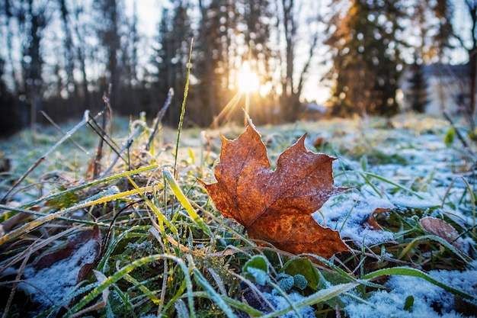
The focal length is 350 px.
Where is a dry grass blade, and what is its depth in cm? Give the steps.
Location: (160, 118)
Opposite edges: (146, 149), (172, 89)
Apparent span = sqrt((172 - 146)^2 + (149 - 89)^2) = 65 px
Actual span: about 6.8 cm
Distance = focal length * actual span / apparent span = 350 * 6.8 / 65 = 36.6 cm
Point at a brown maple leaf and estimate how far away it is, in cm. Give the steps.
Location: (276, 194)
Opposite edges: (220, 152), (348, 248)
Apparent span = sqrt((348 - 220)^2 + (248 - 152)^2) = 160 px
Actual span: about 9.8 cm
Distance = focal length * actual span / apparent span = 350 * 9.8 / 160 = 21.4 cm
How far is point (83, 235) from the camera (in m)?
0.259
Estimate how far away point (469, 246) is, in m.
0.244
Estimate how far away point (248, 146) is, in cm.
21.4
